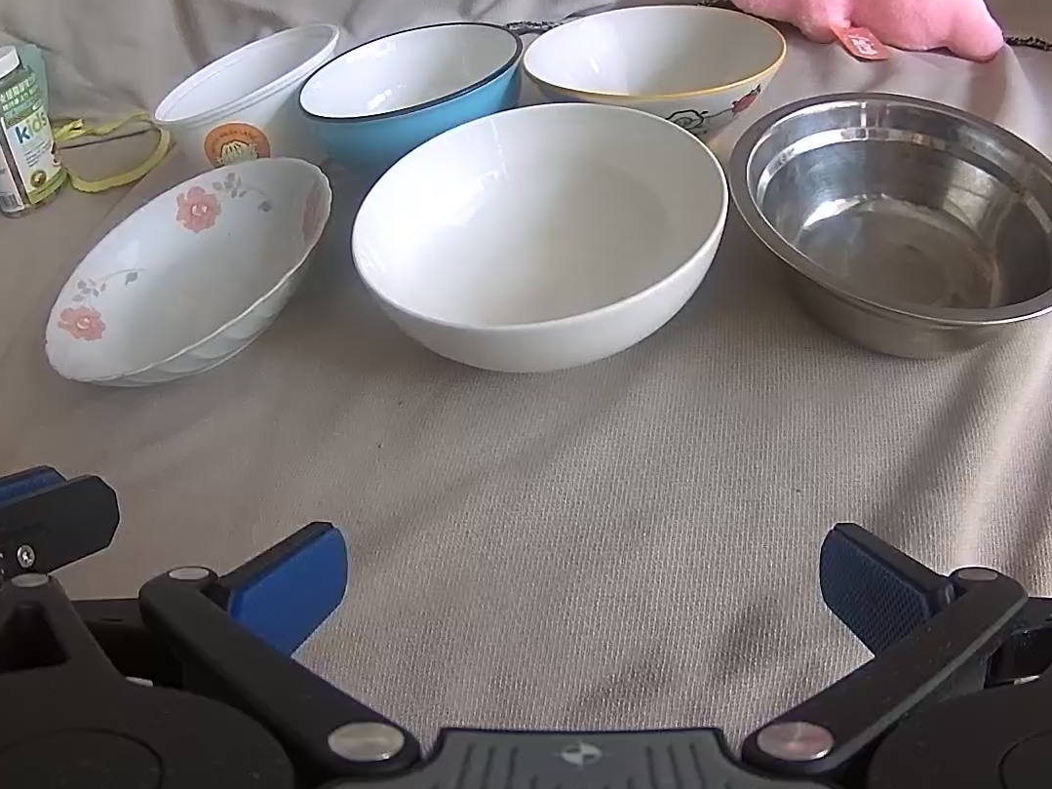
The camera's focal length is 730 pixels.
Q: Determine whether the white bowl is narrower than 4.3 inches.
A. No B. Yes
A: A
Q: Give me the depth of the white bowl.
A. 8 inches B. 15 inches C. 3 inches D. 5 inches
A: B
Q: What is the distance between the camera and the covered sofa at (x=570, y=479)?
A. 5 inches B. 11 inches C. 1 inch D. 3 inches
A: B
